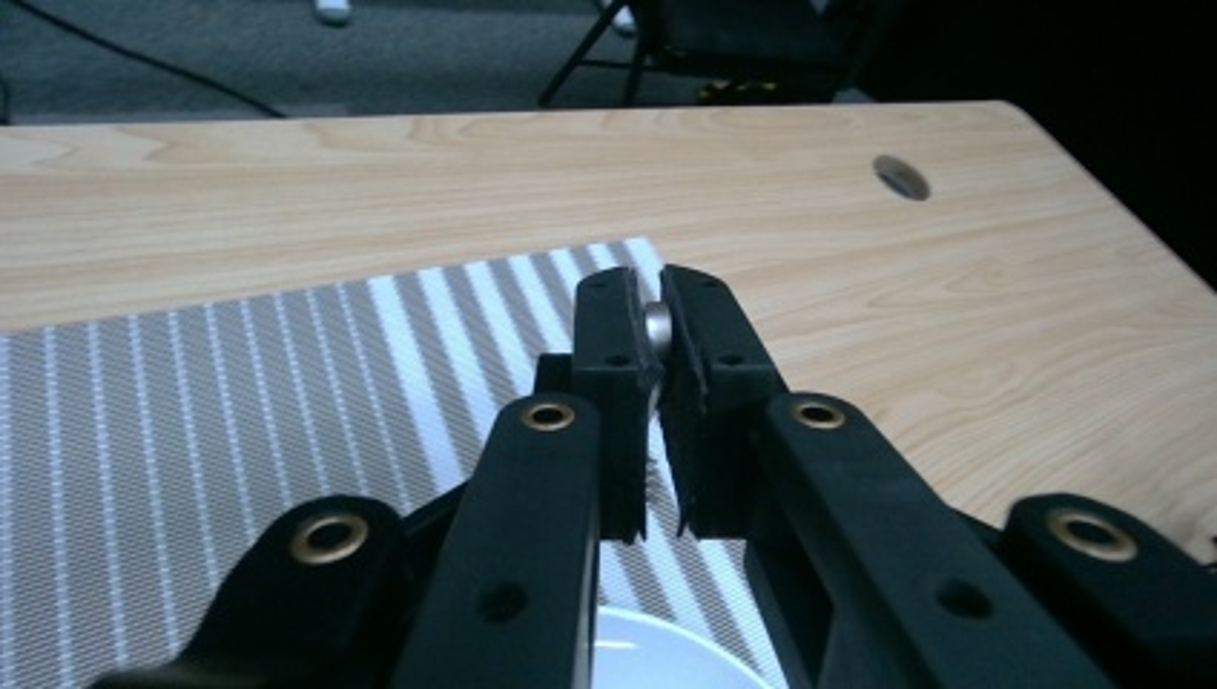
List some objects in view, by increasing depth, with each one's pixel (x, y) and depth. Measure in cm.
gray striped placemat: [142, 457]; 21.7 cm
black folding chair: [810, 53]; 108.0 cm

